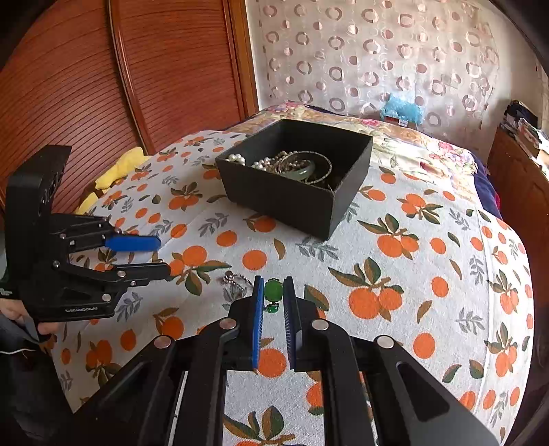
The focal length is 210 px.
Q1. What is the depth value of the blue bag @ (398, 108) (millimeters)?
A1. About 1387 millimeters

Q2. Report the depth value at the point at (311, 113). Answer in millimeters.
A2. About 1211 millimeters

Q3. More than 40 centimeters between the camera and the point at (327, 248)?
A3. No

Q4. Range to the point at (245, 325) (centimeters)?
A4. About 8.2 centimeters

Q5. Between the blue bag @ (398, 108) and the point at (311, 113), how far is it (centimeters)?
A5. About 92.5 centimeters

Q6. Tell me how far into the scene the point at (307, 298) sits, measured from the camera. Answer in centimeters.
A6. About 15.5 centimeters

